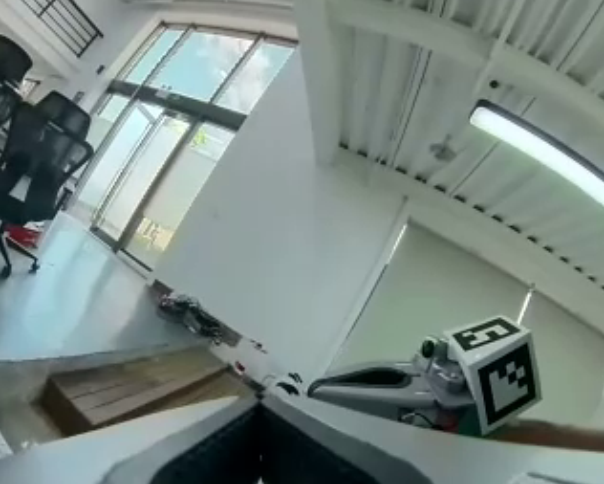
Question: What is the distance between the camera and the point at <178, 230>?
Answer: approximately 3.44 m

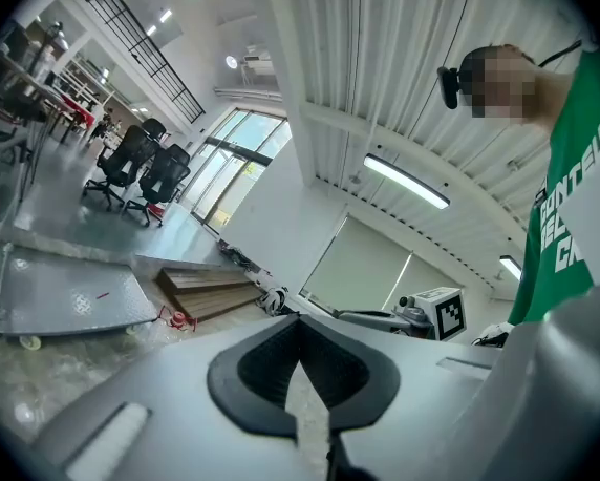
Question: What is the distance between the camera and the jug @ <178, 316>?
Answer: approximately 0.68 m

